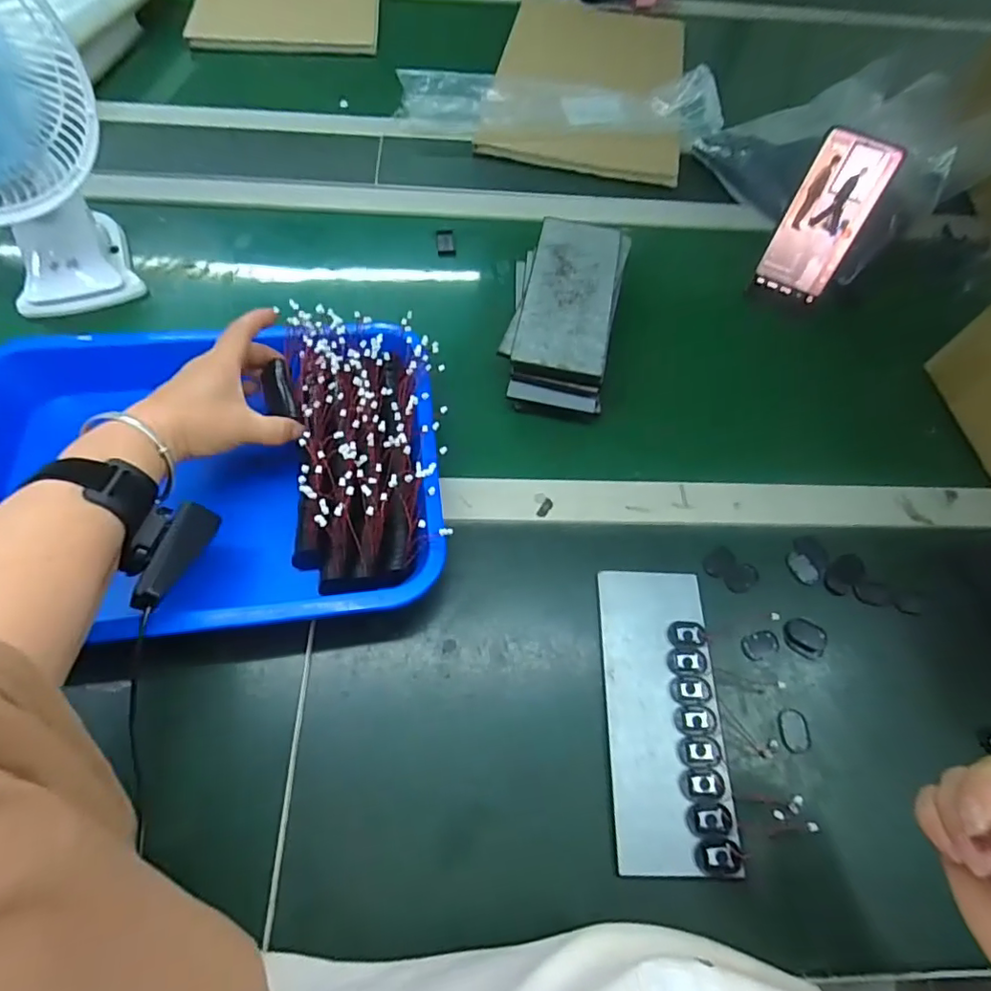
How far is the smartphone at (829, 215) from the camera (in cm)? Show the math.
Opposite edges: (872, 138), (785, 295)
Actual size across the line of sight ≈ 18.3 cm
Apparent size = √((872 − 785)² + (295 − 138)²) = 179 px
Focal length ≈ 550 px
Distance = focal length × actual size ÷ apparent size = 550 × 18.3 ÷ 179 = 56.2 cm
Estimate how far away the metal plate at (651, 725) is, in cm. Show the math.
Opposite edges: (649, 571), (649, 876)
Actual size across the line of sight ≈ 21.5 cm
Apparent size = 876 − 571 = 305 px
Distance = focal length × actual size ÷ apparent size = 550 × 21.5 ÷ 305 = 38.8 cm
